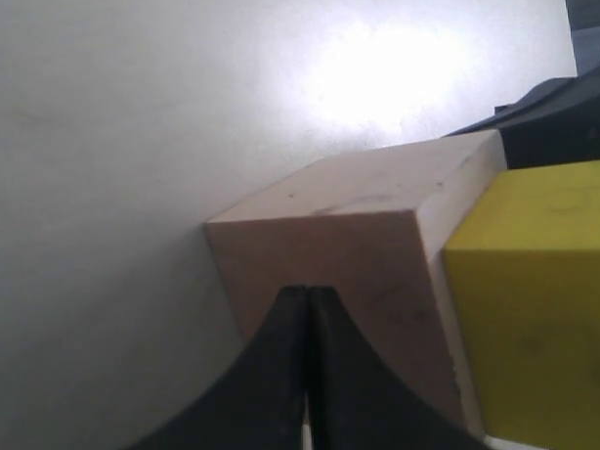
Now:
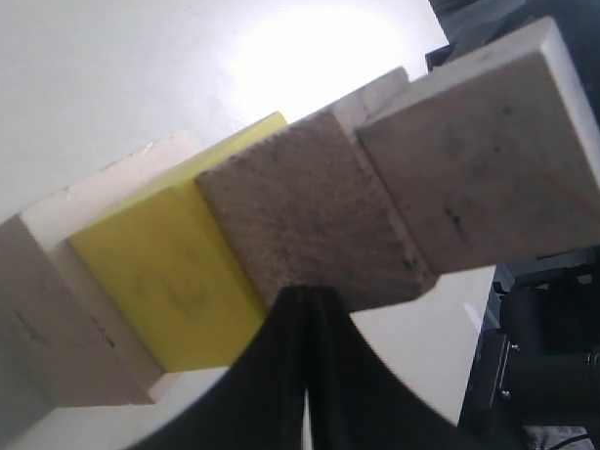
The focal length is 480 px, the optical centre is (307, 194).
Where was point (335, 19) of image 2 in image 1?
[508, 23]
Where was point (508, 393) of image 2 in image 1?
out of view
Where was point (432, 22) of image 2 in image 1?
[568, 47]
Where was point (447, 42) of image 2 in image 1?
[575, 72]
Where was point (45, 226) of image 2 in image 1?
[430, 230]
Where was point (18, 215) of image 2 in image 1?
[412, 212]
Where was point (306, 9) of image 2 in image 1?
[489, 6]
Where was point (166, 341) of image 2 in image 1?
[521, 405]
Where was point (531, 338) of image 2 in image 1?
hidden
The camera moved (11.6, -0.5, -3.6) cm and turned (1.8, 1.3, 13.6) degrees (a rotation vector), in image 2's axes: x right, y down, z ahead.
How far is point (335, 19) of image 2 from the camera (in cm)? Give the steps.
Same point in image 1: (508, 23)
Lens distortion: small
Corrected for the turn = (508, 23) rotated by (-1.8, -1.3, -13.6) degrees = (450, 1)
Disparity in x = 450 − 335 = 115 px
Pixels from centre = 450 − 307 = 143 px
Depth = (focal length × move right − pixels from centre × move ahead) / disparity = (480 × 11.6 − 143 × (-3.6)) / 115 = (5568 − (-514.8)) / 115 = 6082.8 / 115 = 52.9 cm
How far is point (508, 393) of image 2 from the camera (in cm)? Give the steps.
Same point in image 1: out of view, so can't triangulate
Depth by eye ≈ 50.8 cm
